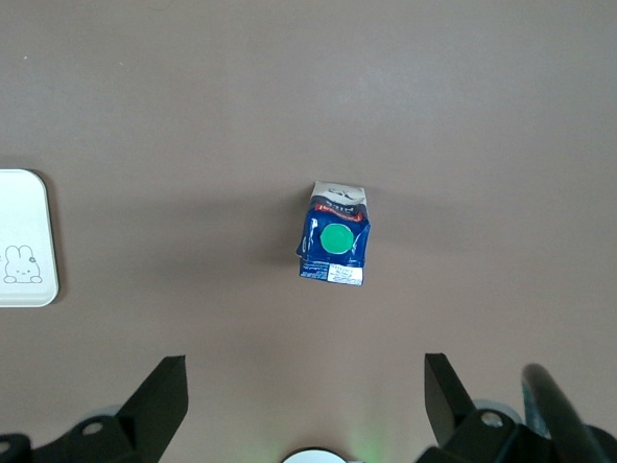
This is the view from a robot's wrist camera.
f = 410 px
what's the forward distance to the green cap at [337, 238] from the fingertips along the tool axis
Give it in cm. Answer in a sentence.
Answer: Along the tool axis, the green cap at [337, 238] sits beyond the tool tip by 26.4 cm.
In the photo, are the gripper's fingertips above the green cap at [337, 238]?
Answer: No.
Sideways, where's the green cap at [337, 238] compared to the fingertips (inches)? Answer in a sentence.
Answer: Relative to the jaws, the side-to-side position of the green cap at [337, 238] is 0.7 in to the right.
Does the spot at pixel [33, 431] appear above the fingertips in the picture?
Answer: No.
